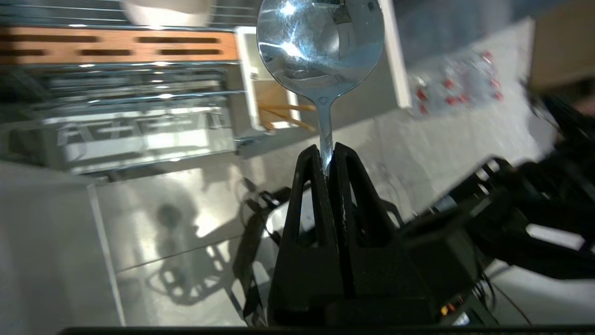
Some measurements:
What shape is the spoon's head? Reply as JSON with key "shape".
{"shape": "round"}
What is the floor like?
It is a shiny grey floor with straight seams, like large tiles.
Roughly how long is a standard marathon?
About 42 kilometres
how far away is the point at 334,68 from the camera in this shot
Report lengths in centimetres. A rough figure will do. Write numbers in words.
Twelve centimetres.
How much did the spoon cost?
I can't tell the spoon's price from a photo.
